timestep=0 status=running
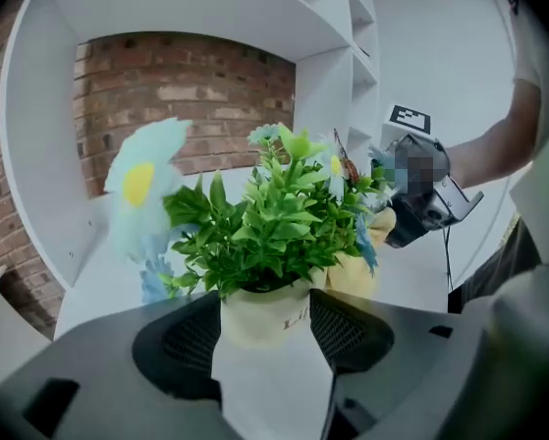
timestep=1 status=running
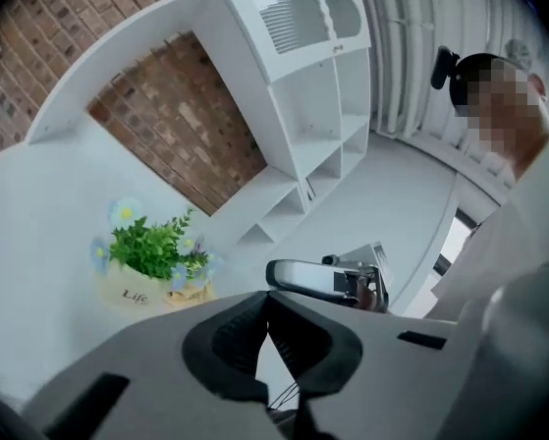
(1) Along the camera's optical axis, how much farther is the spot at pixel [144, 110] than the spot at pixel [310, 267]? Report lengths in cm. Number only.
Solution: 21.3
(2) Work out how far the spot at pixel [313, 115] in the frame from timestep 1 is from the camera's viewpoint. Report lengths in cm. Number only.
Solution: 66.5
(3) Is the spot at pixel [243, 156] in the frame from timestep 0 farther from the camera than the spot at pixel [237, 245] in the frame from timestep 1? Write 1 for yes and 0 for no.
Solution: 0
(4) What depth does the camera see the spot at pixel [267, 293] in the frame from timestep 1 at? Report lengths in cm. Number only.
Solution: 10.0
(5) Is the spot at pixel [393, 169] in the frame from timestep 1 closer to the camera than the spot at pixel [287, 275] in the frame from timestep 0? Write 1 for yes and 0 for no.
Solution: 0
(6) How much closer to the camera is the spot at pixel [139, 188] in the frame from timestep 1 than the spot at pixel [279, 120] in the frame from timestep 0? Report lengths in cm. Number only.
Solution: 14.2
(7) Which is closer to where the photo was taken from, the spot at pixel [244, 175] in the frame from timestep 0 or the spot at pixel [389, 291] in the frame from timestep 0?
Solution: spot at pixel [389, 291] in the frame from timestep 0
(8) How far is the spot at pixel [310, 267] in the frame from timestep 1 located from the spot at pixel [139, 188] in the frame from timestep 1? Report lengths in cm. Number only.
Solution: 63.9
